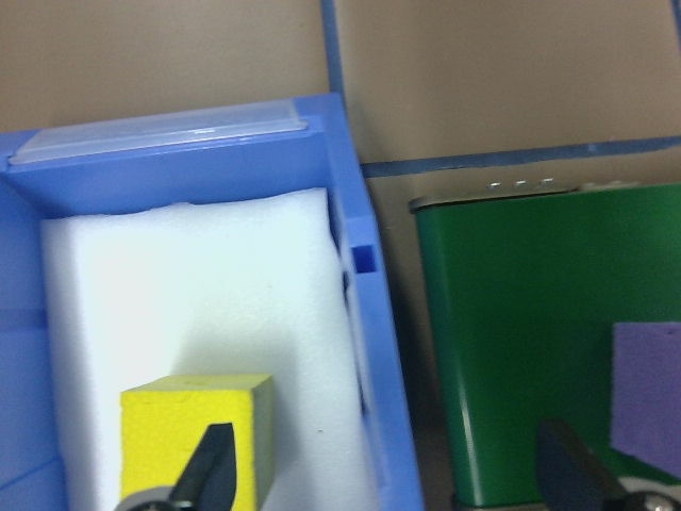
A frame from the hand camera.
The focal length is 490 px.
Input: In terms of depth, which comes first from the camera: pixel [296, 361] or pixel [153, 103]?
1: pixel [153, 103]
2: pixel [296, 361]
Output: 2
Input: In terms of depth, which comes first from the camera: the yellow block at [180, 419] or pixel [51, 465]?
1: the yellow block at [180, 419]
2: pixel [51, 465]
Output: 1
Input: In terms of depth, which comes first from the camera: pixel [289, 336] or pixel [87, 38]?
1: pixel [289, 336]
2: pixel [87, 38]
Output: 1
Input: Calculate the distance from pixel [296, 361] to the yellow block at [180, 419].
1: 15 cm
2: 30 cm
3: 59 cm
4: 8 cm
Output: 4
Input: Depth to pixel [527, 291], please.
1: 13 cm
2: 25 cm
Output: 2
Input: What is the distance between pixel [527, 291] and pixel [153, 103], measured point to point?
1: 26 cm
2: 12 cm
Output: 1
